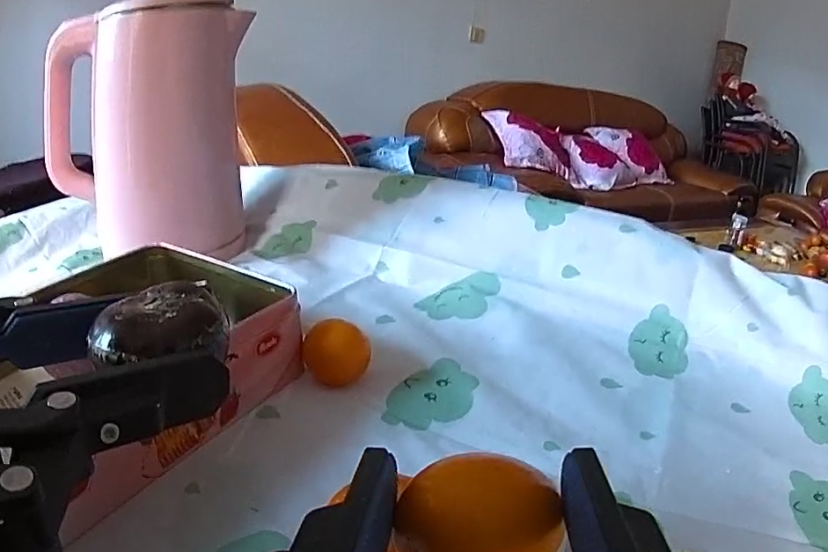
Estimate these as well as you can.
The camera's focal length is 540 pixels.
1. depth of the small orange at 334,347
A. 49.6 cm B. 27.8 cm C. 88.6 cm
B. 27.8 cm
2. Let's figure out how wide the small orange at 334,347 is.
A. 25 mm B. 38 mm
B. 38 mm
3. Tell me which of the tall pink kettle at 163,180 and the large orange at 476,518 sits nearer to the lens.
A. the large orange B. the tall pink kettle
A. the large orange
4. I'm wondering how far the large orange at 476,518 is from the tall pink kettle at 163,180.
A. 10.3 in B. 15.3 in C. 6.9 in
B. 15.3 in
